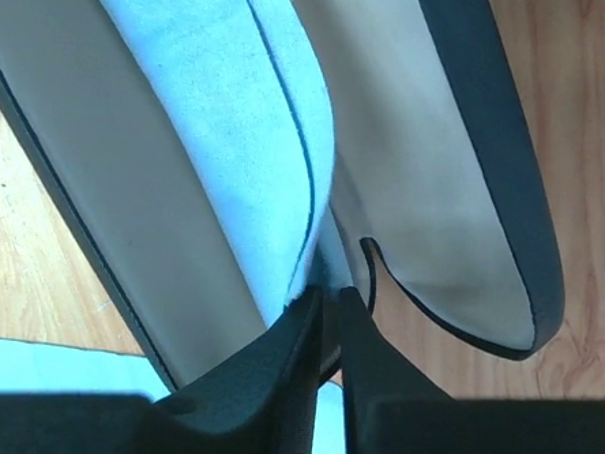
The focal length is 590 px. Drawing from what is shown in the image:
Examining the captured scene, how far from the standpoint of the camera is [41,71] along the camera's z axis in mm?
123

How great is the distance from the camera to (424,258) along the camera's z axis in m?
0.151

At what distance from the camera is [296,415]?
103 millimetres

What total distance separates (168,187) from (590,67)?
101 millimetres

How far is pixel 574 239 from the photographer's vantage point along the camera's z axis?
14.6cm

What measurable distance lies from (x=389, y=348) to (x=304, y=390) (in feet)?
0.069

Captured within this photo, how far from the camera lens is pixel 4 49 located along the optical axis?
0.392 feet

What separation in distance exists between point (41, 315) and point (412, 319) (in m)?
0.121

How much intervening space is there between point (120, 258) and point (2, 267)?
0.291ft

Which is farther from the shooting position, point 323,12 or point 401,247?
point 401,247

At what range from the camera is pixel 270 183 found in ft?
0.457

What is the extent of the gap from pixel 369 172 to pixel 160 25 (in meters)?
0.059

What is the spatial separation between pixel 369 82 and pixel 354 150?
1.7cm

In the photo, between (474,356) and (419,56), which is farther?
(474,356)

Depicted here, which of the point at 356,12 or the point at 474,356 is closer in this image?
the point at 356,12

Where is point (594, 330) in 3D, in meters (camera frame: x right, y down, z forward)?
(0.080, 0.028, 0.154)

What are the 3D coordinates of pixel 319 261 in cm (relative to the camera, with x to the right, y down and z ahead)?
(0.4, 0.8, 14.5)

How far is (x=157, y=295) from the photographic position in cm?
13.2

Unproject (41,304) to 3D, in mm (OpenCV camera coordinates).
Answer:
(-84, 25, 198)

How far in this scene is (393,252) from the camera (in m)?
0.152

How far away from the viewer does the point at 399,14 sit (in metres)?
0.124
